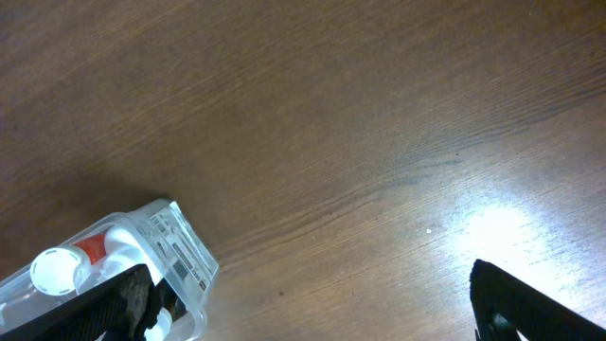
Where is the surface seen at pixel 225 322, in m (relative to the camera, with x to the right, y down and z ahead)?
(-0.092, 0.190, 0.380)

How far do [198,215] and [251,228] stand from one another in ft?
0.206

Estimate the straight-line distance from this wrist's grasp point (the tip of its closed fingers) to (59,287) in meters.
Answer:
0.215

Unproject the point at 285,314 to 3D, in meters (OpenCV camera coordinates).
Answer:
(-0.018, 0.177, 0.376)

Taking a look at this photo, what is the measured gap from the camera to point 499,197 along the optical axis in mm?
341

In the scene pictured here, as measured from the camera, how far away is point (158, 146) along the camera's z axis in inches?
13.33

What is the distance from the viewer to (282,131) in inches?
13.08

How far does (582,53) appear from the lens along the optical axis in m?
0.310

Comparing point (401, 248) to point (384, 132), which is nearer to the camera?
point (384, 132)

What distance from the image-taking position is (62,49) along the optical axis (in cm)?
32.2

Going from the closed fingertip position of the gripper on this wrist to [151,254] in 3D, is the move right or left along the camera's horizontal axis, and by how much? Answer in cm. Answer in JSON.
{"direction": "left", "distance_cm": 12.3}

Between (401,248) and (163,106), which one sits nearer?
(163,106)

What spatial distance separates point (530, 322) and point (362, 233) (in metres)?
0.289

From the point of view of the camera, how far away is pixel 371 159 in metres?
0.336

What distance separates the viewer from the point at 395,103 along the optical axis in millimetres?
324

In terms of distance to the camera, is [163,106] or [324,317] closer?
[163,106]

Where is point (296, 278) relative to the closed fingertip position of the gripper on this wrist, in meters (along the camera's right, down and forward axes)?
(-0.004, 0.096, 0.271)

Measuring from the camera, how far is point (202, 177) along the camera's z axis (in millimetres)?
344

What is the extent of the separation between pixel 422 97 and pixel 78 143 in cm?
38.1

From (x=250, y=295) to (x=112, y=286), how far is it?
0.322 metres

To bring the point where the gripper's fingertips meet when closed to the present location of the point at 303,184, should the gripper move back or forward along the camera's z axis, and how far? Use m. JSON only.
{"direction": "forward", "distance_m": 0.248}

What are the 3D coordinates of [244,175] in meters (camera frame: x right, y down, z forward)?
(-0.062, 0.007, 0.343)

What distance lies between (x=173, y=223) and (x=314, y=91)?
202 mm

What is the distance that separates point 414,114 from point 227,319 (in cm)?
32.8

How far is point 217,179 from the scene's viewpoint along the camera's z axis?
0.344 meters
